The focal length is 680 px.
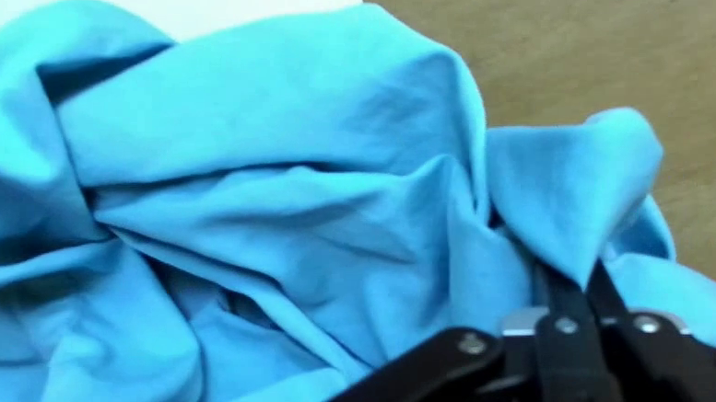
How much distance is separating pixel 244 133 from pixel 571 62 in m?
0.11

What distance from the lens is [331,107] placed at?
0.18 metres

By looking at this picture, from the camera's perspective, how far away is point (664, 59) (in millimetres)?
211

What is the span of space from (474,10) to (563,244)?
0.12 meters

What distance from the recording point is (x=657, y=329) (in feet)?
0.39

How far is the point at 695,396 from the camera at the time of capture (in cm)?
9.2

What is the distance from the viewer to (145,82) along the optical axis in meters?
0.20

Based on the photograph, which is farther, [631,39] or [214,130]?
[631,39]

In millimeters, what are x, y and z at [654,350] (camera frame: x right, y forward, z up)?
(52, 112, -26)

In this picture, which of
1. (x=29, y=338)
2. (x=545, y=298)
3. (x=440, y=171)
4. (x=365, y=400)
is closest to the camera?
(x=365, y=400)

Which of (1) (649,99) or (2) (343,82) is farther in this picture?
(1) (649,99)

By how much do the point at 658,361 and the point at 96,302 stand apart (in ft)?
0.54

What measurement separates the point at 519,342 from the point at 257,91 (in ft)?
0.34

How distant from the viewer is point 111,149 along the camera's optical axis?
19.7cm

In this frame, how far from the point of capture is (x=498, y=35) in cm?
23.4

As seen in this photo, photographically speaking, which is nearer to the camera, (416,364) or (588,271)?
(416,364)

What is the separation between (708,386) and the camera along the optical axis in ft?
0.31

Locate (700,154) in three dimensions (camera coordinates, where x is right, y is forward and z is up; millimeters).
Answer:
(114, 212, 16)

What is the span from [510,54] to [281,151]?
9.5cm

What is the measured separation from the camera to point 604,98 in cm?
22.3

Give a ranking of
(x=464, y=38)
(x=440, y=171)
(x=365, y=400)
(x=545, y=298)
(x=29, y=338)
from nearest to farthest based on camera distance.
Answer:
1. (x=365, y=400)
2. (x=545, y=298)
3. (x=440, y=171)
4. (x=29, y=338)
5. (x=464, y=38)

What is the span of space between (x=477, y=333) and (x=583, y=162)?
0.05 metres

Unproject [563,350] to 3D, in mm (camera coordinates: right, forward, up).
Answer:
(36, 114, -26)
